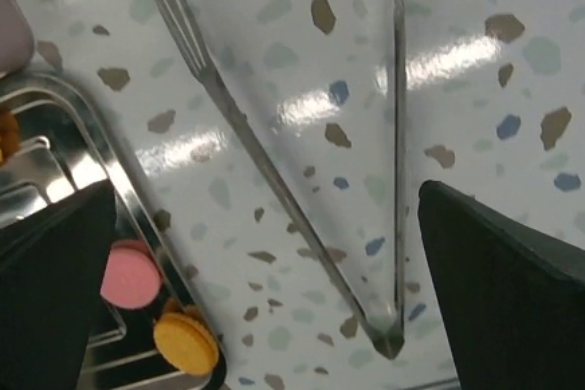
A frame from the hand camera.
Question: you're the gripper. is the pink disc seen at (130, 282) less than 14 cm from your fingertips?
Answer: Nope

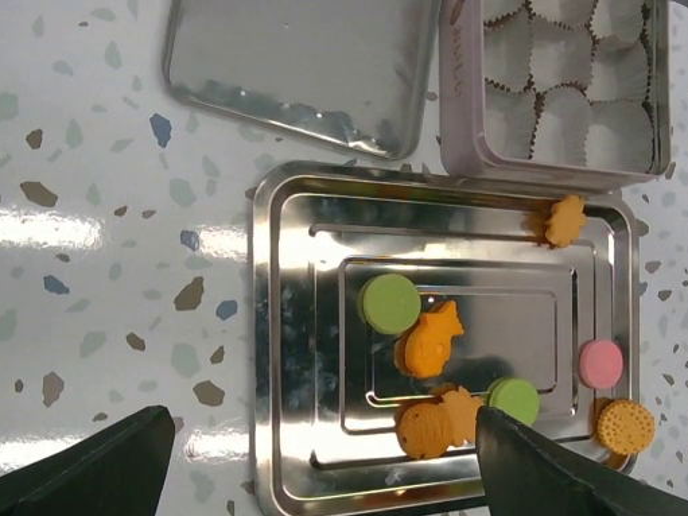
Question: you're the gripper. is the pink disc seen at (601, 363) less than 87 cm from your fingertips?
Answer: Yep

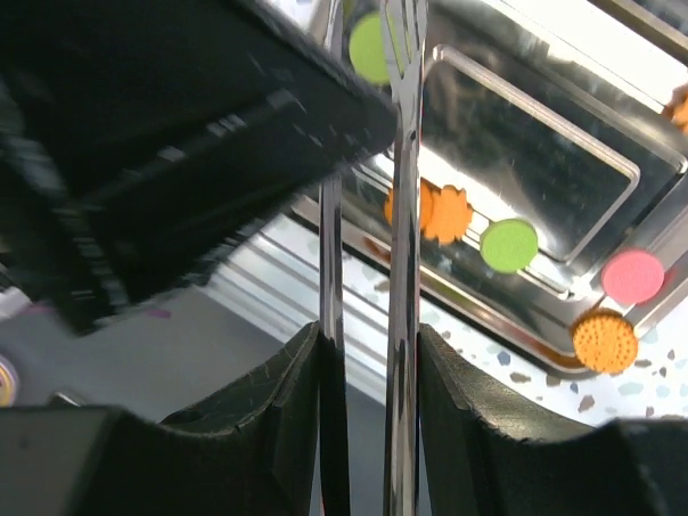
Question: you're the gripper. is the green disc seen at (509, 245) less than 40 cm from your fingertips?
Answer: Yep

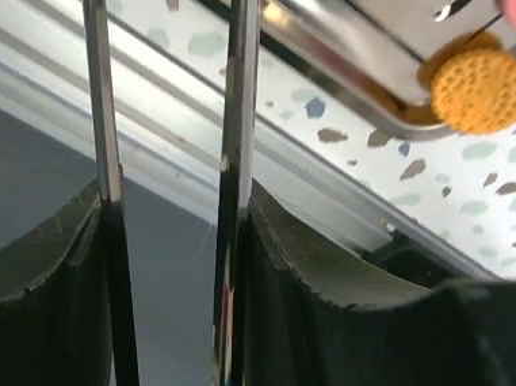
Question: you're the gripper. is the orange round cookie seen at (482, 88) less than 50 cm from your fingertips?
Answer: Yep

